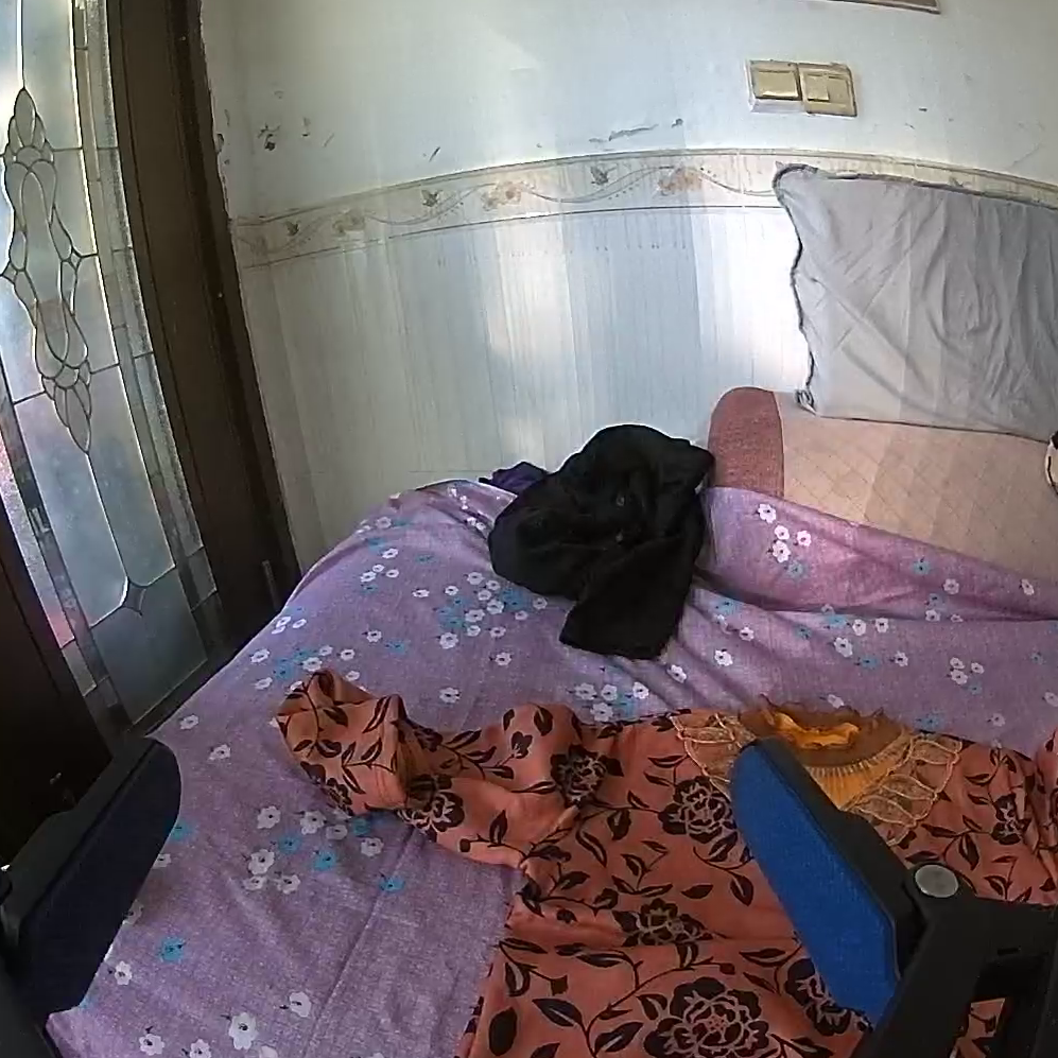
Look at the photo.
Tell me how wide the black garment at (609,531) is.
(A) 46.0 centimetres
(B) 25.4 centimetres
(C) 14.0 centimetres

B

